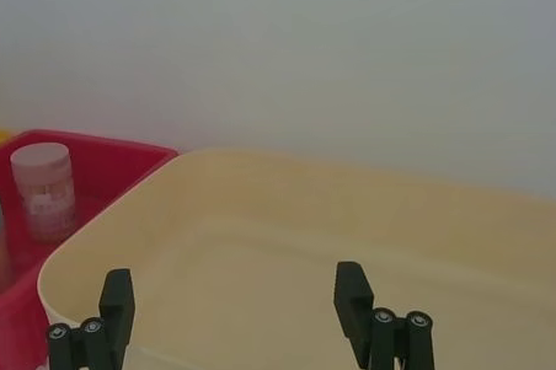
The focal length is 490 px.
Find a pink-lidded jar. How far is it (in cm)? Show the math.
Location: (42, 164)
Opposite edges: (38, 144), (52, 240)
Apparent size = sqrt((52 - 38)^2 + (240 - 144)^2) = 97 px
Actual size: about 8.8 cm
Distance = focal length * actual size / apparent size = 490 * 8.8 / 97 = 44.5 cm
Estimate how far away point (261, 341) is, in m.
0.344
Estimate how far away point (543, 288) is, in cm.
37.7
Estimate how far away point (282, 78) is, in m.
0.431
